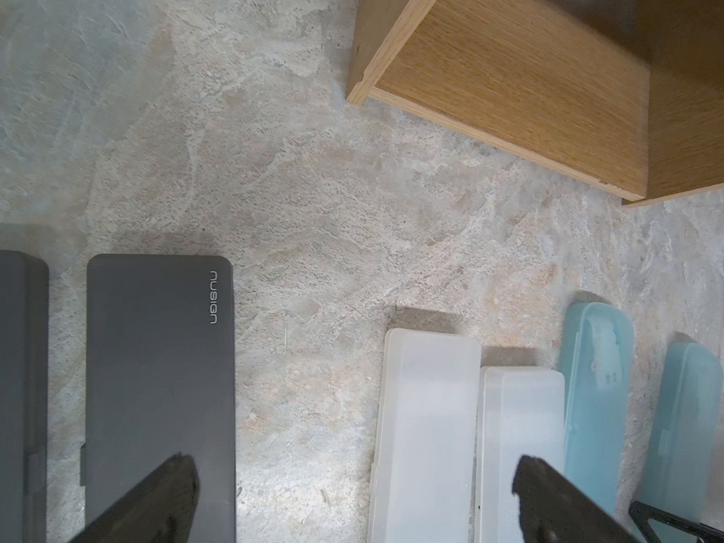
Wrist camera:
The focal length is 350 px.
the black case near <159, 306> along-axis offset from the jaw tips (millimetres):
87
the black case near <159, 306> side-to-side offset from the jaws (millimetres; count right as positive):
-101
